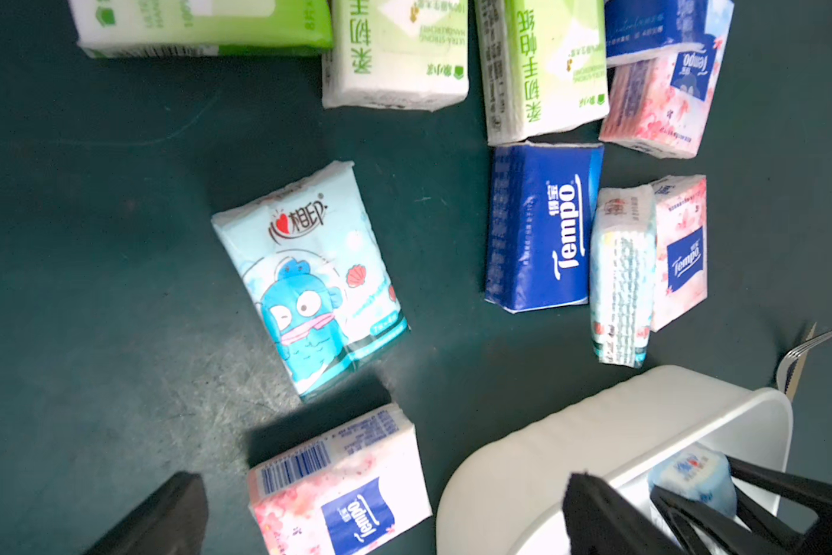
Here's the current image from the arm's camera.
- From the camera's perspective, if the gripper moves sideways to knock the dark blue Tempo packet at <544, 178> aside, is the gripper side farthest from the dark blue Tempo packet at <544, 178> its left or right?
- Left.
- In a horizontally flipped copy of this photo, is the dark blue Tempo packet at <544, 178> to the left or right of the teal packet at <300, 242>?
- Left.
